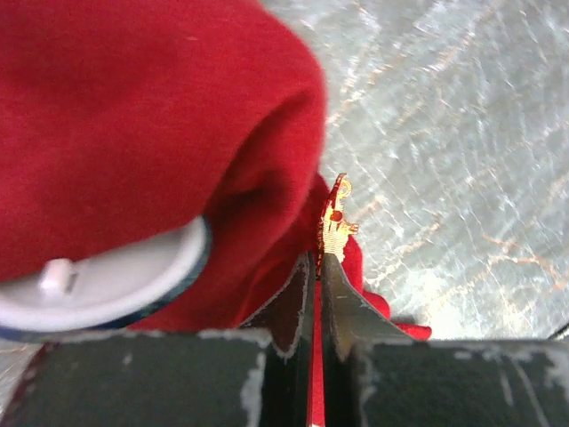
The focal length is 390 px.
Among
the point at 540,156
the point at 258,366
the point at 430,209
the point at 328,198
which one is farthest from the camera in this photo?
the point at 540,156

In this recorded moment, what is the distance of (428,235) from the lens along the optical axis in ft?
0.689

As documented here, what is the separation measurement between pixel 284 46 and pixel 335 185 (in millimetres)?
93

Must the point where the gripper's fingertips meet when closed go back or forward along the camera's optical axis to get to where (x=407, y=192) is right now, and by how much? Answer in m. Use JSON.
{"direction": "forward", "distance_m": 0.050}

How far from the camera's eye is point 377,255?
0.201 metres

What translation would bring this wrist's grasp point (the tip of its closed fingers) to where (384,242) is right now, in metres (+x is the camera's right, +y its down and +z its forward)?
(0.040, -0.004, 0.052)

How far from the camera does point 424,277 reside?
0.216 meters

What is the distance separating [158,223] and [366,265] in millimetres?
146

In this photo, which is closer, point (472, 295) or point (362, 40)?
point (362, 40)

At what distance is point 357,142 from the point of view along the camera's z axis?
18.2 cm

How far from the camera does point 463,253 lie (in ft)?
0.733

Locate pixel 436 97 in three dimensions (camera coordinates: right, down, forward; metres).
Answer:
(0.079, -0.060, 0.191)

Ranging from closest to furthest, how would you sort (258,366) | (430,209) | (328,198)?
(258,366) → (328,198) → (430,209)

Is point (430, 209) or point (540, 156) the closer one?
point (430, 209)

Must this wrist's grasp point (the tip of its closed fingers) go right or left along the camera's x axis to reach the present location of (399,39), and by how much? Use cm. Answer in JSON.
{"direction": "right", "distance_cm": 4.1}

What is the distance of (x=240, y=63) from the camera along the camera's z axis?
6.3 centimetres

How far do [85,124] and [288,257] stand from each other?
10.0cm

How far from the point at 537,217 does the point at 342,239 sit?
0.550 feet

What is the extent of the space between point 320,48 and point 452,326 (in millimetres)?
183

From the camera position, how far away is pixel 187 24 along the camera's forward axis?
62 millimetres

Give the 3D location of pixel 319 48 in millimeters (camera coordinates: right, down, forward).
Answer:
(15, -71, 165)

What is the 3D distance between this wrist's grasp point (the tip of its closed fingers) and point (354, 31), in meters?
0.104

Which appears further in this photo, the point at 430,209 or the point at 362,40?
the point at 430,209

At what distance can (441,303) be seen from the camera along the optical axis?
226 mm

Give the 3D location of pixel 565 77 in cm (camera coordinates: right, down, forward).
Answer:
(17.5, -8.5, 22.1)

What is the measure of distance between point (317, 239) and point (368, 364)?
0.383 ft

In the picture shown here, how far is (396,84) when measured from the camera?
18.2cm
